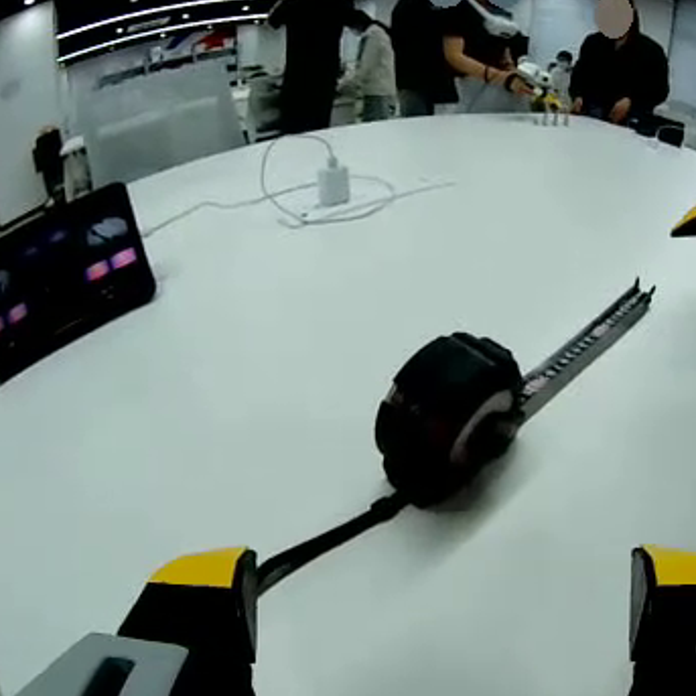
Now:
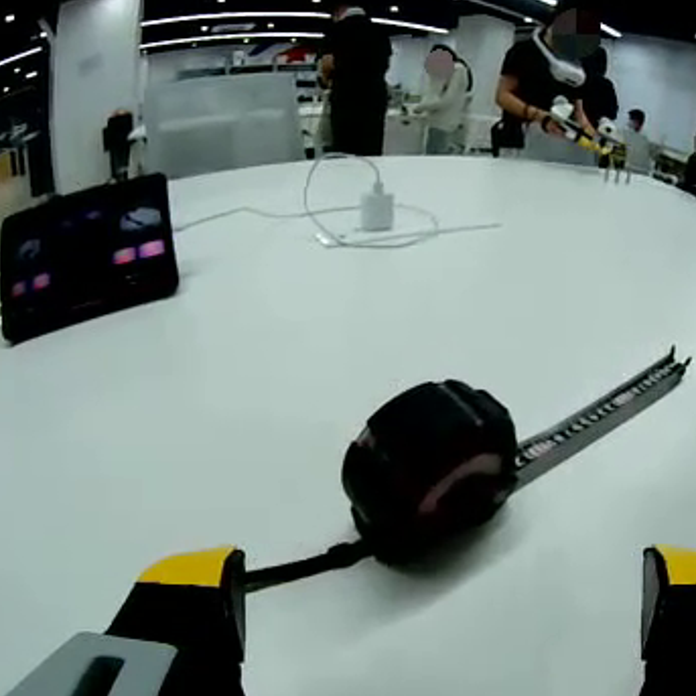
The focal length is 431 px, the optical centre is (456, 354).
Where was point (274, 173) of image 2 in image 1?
[225, 163]
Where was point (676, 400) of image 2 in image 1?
[648, 324]
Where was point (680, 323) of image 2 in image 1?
[638, 254]
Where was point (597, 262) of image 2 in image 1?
[551, 206]
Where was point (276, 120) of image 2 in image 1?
[210, 109]
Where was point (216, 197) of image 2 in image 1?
[173, 197]
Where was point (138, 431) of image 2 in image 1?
[154, 438]
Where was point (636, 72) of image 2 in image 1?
[561, 14]
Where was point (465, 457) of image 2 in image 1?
[485, 397]
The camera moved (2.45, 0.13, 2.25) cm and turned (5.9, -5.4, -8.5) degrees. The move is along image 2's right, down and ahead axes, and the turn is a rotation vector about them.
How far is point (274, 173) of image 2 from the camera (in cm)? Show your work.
Same point in image 1: (225, 163)
Lens distortion: too large to triangulate
Estimated depth ≈ 87.4 cm
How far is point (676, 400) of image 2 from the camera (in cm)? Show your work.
Same point in image 1: (648, 324)
Lens distortion: too large to triangulate
Estimated depth ≈ 36.0 cm
